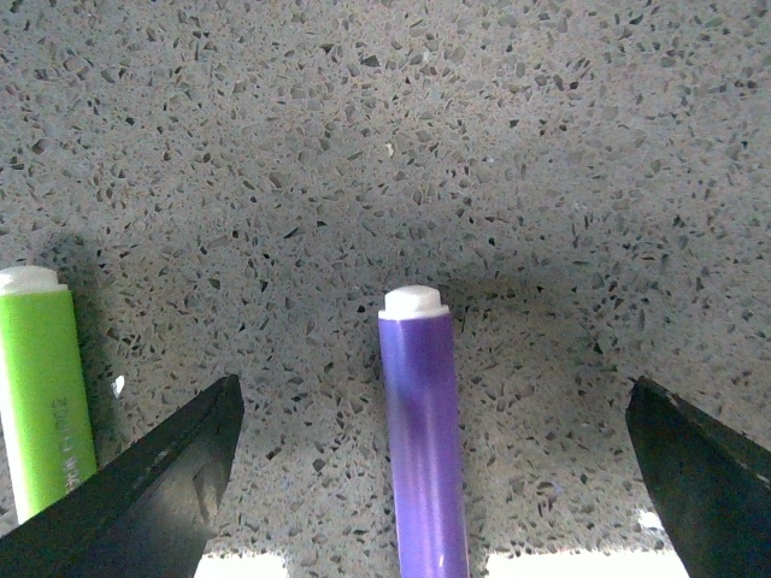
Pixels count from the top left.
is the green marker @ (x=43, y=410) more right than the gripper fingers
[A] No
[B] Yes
[A]
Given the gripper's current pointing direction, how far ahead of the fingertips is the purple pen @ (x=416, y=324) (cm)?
0.6 centimetres
